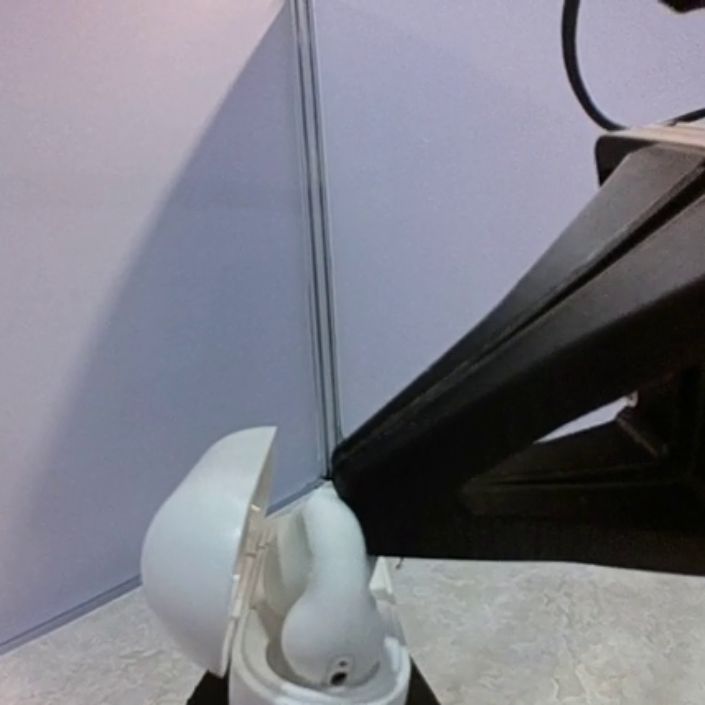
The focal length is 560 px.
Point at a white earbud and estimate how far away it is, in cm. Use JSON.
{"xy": [335, 633], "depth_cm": 6.6}
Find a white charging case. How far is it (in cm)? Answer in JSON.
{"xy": [210, 539], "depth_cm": 7.4}
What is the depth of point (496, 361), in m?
0.071
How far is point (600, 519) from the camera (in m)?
0.076
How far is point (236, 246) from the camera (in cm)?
82.5
